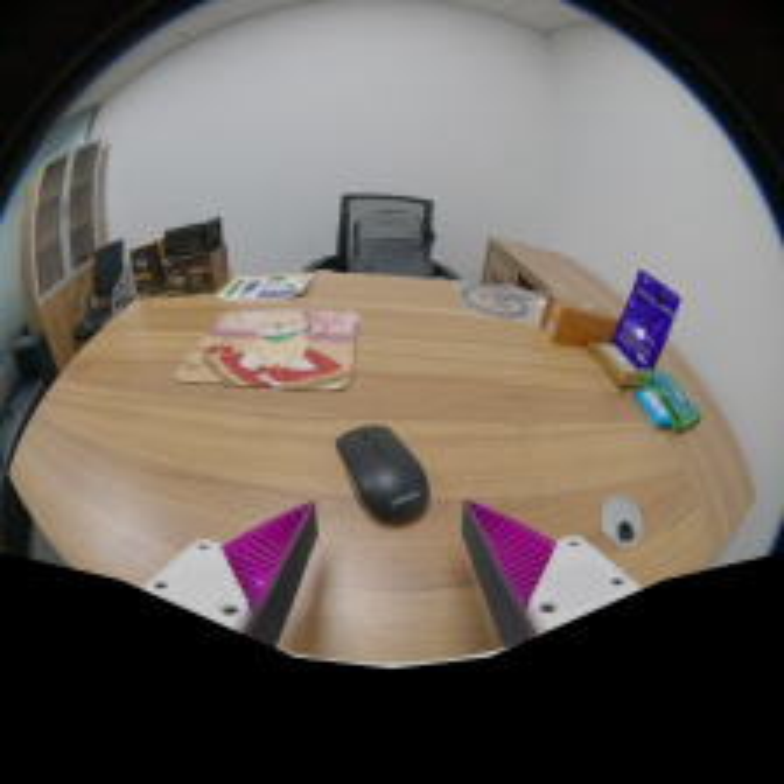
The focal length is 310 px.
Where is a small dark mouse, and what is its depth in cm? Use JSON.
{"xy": [390, 484], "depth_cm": 24.1}
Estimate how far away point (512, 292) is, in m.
0.689
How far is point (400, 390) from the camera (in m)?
0.378
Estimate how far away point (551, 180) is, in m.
1.330
